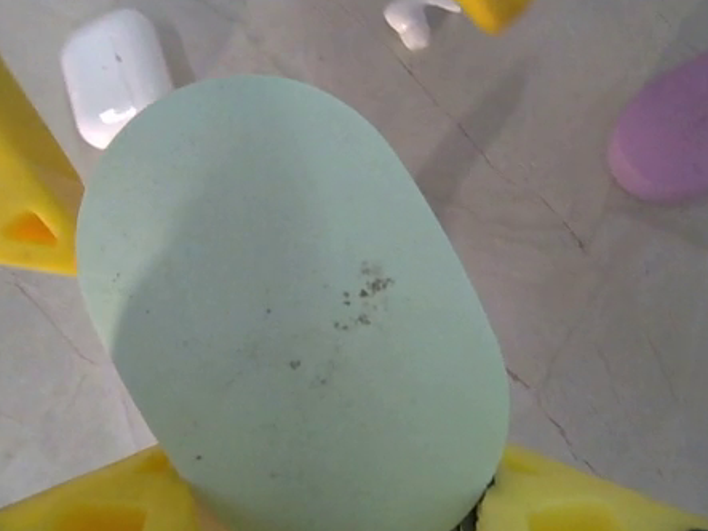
<question>How much further from the camera does pixel (x=128, y=8) appear to be than pixel (x=598, y=415) in inches?</question>
<answer>2.3</answer>
<question>How far off is pixel (x=72, y=250) from whoever took this picture in inches?</question>
<answer>3.5</answer>
<question>In this picture, how far from the camera is pixel (x=262, y=138) in inches?</question>
<answer>2.7</answer>
<question>Estimate the real-world distance between pixel (x=617, y=80) and pixel (x=72, y=250). In inches, please.</question>
<answer>8.7</answer>
